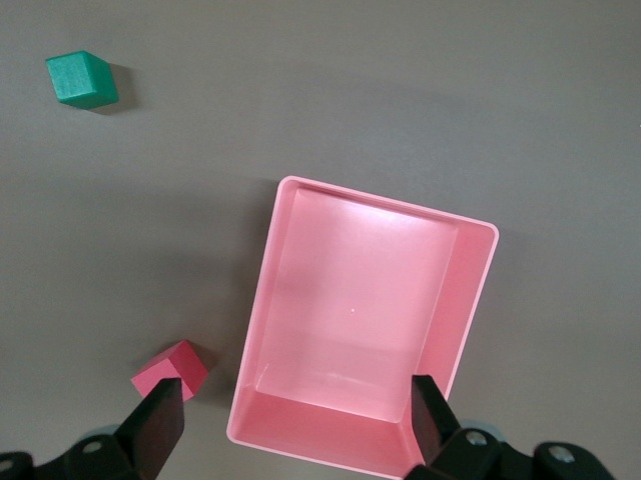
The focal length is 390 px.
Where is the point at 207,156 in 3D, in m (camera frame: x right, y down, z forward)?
(-0.149, -0.110, 0.501)

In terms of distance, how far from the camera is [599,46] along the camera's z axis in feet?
1.532

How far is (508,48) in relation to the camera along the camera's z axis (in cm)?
47.0

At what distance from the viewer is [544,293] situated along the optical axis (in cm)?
51.7

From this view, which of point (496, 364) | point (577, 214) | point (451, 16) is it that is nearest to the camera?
point (451, 16)

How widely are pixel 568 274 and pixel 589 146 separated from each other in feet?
0.547

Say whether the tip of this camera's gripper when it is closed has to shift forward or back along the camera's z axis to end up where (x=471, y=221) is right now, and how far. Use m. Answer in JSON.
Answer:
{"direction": "forward", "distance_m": 0.245}

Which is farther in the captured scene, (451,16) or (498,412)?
(498,412)

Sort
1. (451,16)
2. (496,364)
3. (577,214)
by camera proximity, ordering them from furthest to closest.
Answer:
(496,364), (577,214), (451,16)

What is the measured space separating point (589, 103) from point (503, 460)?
527mm

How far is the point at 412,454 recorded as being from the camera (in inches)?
19.12

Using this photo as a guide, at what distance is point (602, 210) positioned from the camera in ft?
1.631

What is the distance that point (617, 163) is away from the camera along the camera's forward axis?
488 millimetres

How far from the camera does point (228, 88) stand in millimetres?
487

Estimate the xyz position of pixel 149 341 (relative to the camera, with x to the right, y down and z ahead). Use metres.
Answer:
(-0.244, 0.141, 0.543)

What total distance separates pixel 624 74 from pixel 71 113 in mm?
696

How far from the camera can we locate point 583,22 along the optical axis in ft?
1.520

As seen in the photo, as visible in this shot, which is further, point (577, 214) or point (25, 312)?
point (25, 312)

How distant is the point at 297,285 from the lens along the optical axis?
523mm

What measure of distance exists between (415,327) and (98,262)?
44.2 cm

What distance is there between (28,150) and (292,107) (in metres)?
0.354

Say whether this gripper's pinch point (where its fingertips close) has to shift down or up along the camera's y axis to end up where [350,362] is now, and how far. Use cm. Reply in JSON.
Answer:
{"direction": "down", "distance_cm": 10.9}

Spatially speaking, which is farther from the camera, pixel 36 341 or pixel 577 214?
pixel 36 341

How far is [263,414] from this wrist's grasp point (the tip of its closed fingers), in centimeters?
38.9

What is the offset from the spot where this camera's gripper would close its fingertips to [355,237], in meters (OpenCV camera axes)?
(0.053, -0.065, 0.346)

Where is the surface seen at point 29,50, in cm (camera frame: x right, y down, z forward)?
(-37.0, -24.2, 48.6)

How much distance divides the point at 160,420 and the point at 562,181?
53.2 cm
